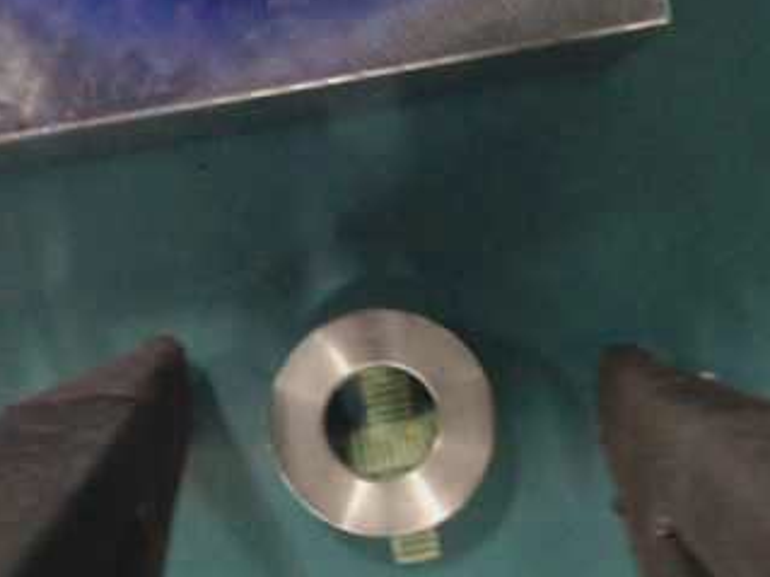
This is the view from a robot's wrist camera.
How far is the small silver washer at (380, 339) from me, looking through this camera? Answer: I'd say 16.6 cm.
How much jaw opening does the small silver washer at (380, 339) require? Answer: roughly 2.4 cm
